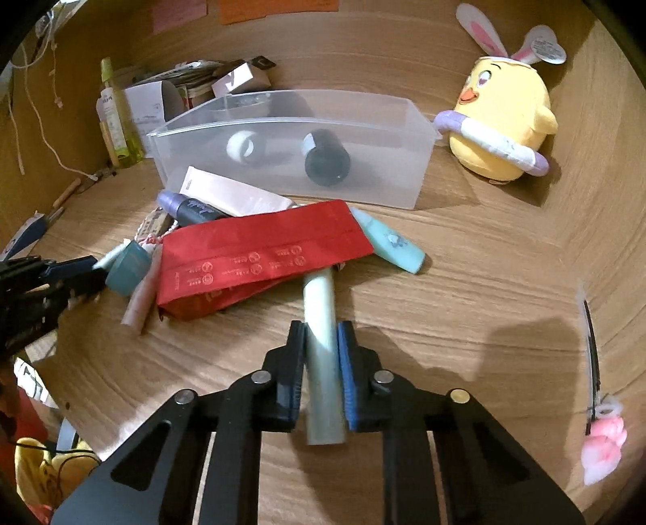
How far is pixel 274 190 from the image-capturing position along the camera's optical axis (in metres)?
0.21

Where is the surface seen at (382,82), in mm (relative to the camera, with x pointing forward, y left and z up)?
(304, -100, 291)

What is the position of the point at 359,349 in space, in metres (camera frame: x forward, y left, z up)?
(0.095, -0.016, -0.032)

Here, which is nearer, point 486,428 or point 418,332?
point 486,428

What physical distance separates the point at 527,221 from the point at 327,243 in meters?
0.24

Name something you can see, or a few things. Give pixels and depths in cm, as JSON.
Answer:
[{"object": "bin", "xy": [420, 178], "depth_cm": 18.0}]

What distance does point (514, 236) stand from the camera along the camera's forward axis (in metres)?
0.19

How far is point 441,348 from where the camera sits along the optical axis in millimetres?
122

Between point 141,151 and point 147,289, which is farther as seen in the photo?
point 141,151

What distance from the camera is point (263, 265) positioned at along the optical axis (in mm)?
129

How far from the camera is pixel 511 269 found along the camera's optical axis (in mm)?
159

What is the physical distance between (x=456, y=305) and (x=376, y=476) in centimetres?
11.0

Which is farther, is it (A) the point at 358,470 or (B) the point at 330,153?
(B) the point at 330,153

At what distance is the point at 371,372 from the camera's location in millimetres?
82

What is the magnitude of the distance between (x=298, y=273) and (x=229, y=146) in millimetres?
133

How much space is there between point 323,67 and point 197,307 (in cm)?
39.3

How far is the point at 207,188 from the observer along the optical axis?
0.19 metres

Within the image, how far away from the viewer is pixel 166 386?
106mm
